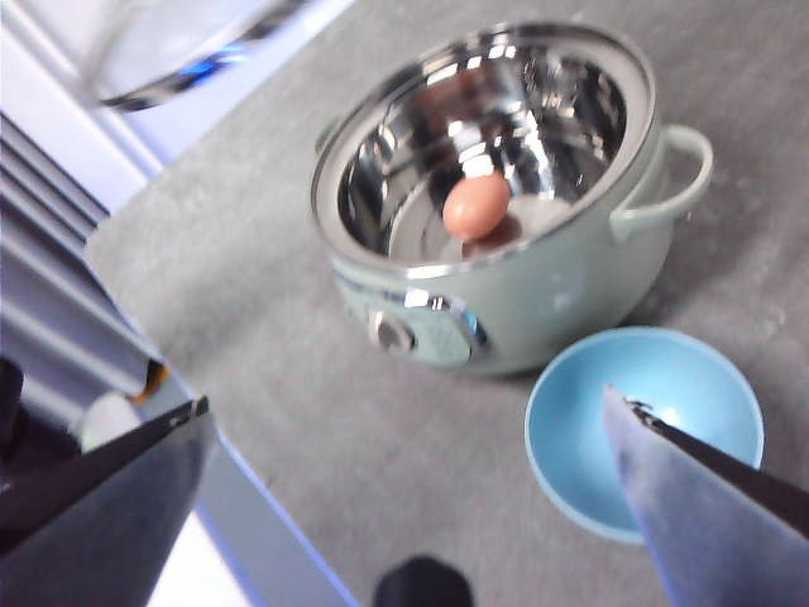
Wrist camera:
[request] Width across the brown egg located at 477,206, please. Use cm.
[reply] 6 cm
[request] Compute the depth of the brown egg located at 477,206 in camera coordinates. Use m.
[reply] 0.42 m
